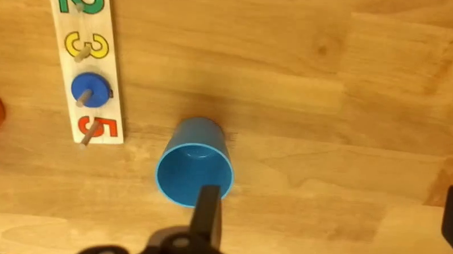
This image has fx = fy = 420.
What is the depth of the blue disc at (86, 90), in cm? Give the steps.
Physical span ~ 3.9 cm
Edge pixels: (71, 90), (109, 90)
Apparent span = 109 - 71 = 38 px
Depth = focal length * physical span / apparent span = 420 * 3.9 / 38 = 43.1 cm
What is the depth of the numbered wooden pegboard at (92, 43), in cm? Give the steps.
Physical span ~ 5.6 cm
Edge pixels: (58, 48), (114, 41)
Apparent span = sqrt((114 - 58)**2 + (48 - 41)**2) = 56 px
Depth = focal length * physical span / apparent span = 420 * 5.6 / 56 = 42.0 cm
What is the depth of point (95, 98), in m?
0.437
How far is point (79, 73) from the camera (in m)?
0.432
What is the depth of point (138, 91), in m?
0.456
